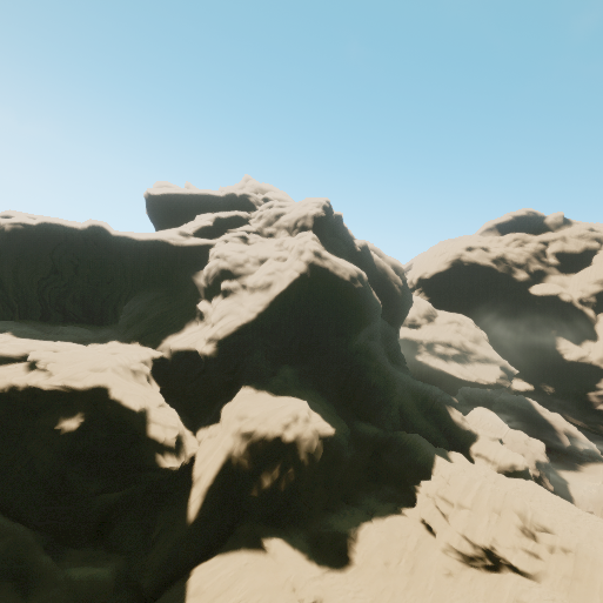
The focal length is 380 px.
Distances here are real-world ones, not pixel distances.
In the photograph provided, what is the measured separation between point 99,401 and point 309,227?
114 ft

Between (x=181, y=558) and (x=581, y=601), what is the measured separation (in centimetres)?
2390

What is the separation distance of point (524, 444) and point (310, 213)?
5470 cm

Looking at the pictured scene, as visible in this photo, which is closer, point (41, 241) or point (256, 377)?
point (256, 377)

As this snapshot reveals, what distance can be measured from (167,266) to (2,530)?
29.1 m

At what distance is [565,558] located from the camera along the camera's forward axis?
22972 millimetres

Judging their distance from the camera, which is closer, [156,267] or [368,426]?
[368,426]

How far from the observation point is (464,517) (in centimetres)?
2567

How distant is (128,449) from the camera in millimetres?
24834

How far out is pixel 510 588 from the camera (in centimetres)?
2094

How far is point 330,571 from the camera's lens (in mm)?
23019

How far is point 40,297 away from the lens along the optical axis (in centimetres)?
4260

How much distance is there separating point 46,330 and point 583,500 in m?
79.1

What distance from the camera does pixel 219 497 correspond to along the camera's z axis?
85.3ft

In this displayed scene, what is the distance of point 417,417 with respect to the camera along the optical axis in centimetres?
4651

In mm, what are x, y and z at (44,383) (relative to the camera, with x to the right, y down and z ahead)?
(-16878, 5437, 25434)

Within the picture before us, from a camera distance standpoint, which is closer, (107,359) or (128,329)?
(107,359)

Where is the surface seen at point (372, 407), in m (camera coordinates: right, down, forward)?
(7.56, 11.26, 39.40)

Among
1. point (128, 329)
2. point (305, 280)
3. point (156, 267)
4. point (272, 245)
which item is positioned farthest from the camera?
point (272, 245)

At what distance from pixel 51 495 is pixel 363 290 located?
3442cm

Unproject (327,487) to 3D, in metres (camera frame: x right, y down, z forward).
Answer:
(2.09, 14.71, 29.33)

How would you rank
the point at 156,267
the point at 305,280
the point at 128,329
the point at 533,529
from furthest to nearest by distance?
the point at 156,267 → the point at 305,280 → the point at 128,329 → the point at 533,529

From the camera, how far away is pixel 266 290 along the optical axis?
40639 mm
